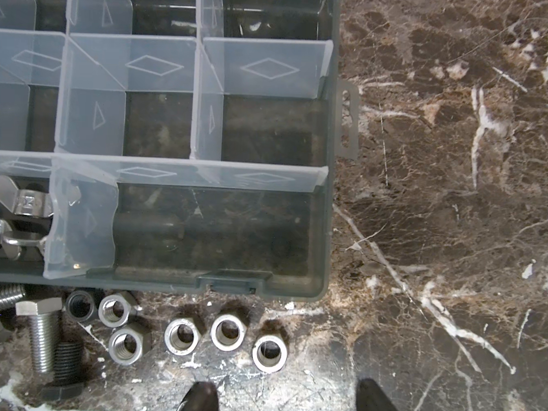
If a sheet were pulled sideways across the picture so it covered the small silver nut seen at (129, 340) before the silver screw seen at (42, 311), which side would it come from, left or right?
right
Shove the small silver nut seen at (129, 340) away from the silver screw seen at (42, 311): does it go right or left in this picture?
right
